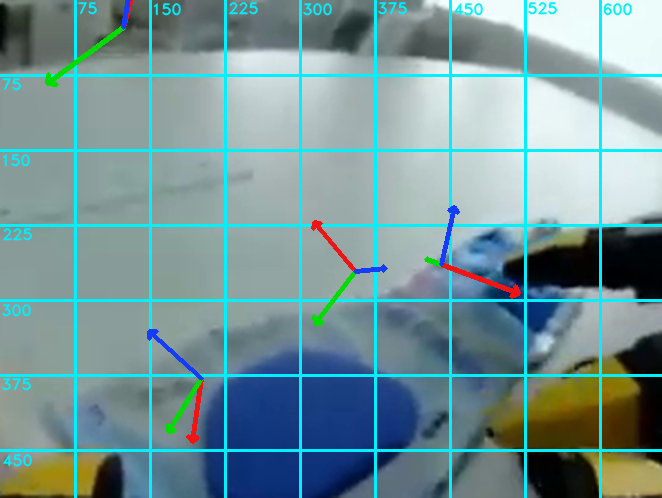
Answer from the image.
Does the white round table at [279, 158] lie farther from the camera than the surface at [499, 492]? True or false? true
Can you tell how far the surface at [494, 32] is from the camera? 230.2 cm
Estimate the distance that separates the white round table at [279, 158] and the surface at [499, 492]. 38.5 cm
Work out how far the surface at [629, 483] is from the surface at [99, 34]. 319.7 cm
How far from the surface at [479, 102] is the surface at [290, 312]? 84.8 cm
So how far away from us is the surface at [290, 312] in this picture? 28.8 cm
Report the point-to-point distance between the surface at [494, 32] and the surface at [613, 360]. 261.6 cm
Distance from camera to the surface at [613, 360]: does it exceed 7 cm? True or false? true
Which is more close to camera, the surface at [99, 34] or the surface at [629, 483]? the surface at [629, 483]
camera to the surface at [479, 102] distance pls 97.2 cm
